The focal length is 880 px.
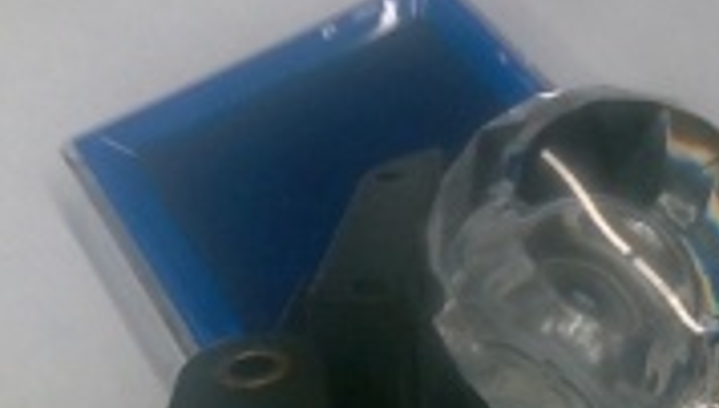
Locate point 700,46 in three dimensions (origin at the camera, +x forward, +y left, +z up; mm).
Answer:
(200, -82, 38)

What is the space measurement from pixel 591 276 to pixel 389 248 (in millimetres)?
20

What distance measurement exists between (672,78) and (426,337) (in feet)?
0.446

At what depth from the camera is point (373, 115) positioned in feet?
0.584

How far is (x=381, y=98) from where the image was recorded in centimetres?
18.0

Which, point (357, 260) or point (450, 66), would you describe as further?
point (450, 66)

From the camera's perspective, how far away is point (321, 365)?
0.077 m

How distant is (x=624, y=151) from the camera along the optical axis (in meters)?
0.086

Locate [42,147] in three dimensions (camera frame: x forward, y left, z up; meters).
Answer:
(0.199, 0.065, 0.012)

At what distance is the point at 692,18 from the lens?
0.674 ft

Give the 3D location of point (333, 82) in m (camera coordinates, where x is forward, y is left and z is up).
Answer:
(0.183, 0.004, 0.025)

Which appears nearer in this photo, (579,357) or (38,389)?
(579,357)

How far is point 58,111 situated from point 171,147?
4.0 cm

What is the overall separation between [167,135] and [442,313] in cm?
10.5

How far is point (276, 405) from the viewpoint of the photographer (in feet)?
0.235

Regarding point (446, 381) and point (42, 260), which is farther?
point (42, 260)

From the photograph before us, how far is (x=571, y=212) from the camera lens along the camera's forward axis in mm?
86

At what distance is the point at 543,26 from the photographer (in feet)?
0.680

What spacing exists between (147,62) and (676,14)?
4.94 inches

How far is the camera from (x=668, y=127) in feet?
0.280

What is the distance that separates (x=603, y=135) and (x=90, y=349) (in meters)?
0.117
